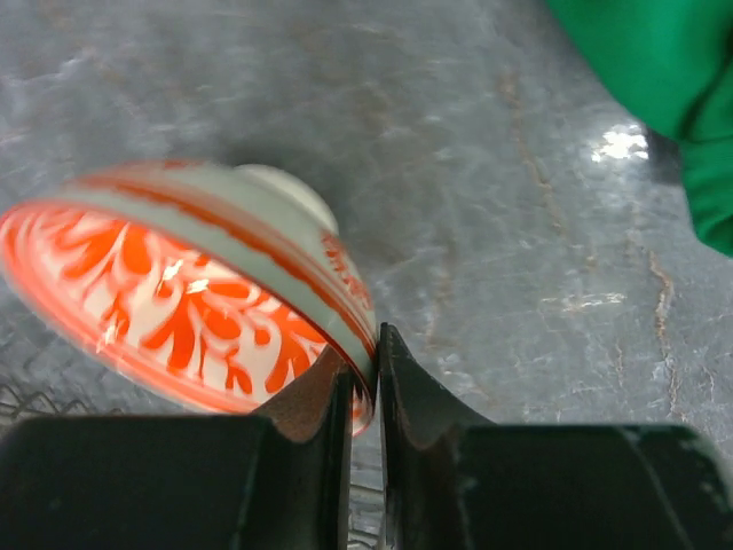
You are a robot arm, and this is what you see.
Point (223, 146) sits 16.3 cm from the camera.
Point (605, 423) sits 3.4 cm from the camera.
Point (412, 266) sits 17.4 cm from the camera.
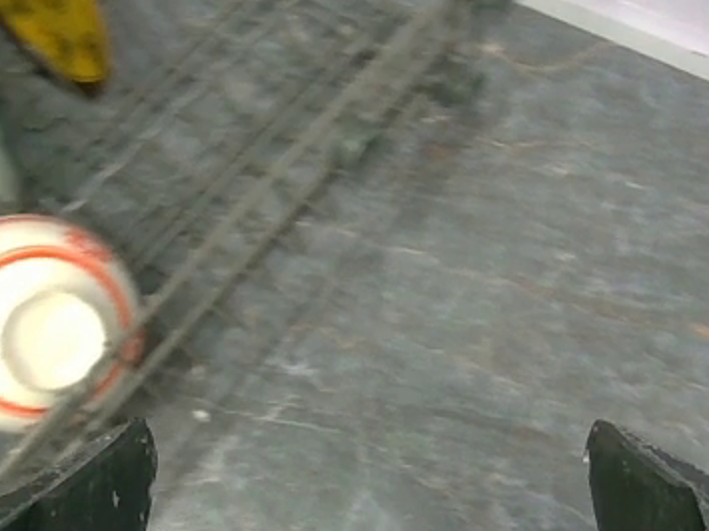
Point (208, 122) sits 52.1 cm from the camera.
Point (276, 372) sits 43.5 cm from the camera.
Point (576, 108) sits 50.2 cm from the camera.
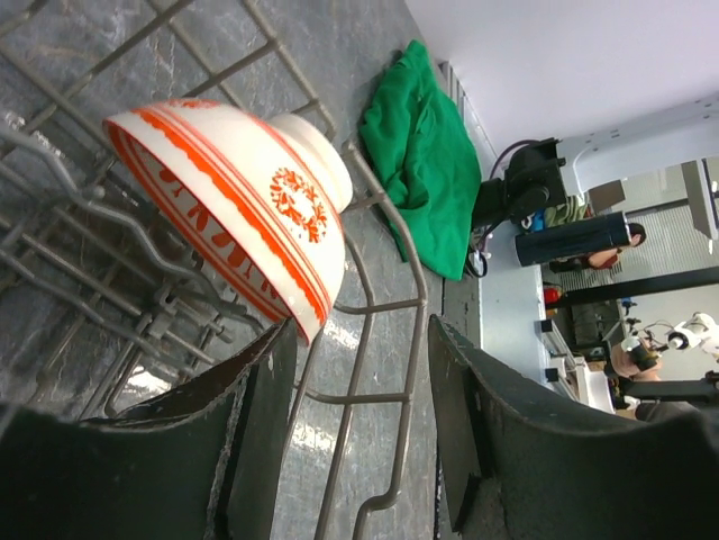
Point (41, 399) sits 16.4 cm from the camera.
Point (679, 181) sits 419.9 cm from the camera.
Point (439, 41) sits 75.0 cm from the camera.
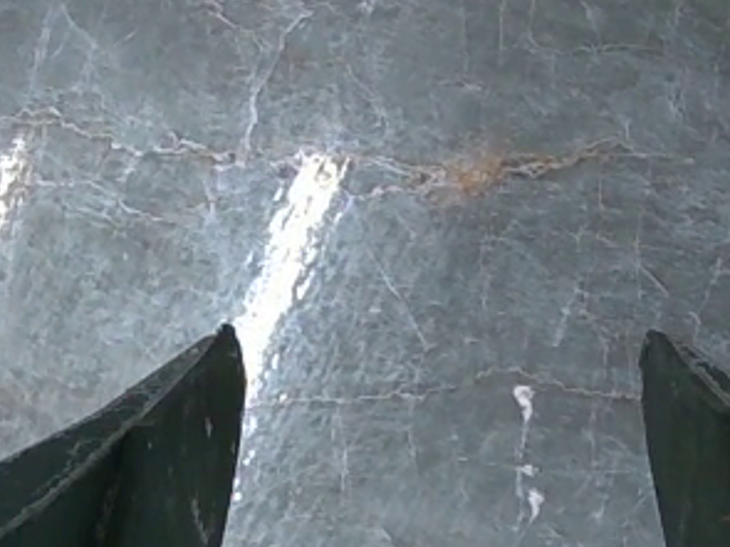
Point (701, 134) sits 21.9 cm from the camera.
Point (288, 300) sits 25.6 cm from the camera.
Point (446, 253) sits 24.1 cm from the camera.
